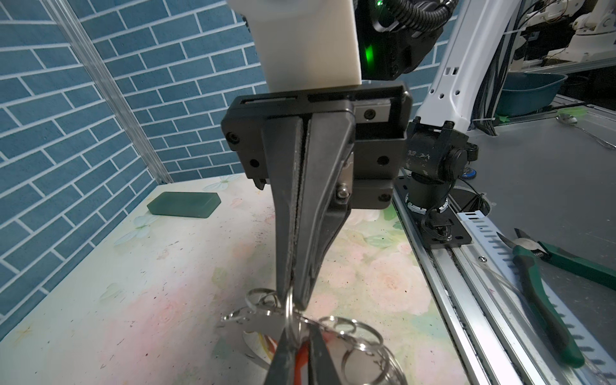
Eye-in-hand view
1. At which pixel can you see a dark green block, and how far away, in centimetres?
x=183, y=204, 54.8 centimeters
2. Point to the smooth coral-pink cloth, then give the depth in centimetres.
not in view
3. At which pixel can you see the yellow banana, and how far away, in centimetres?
no yellow banana visible
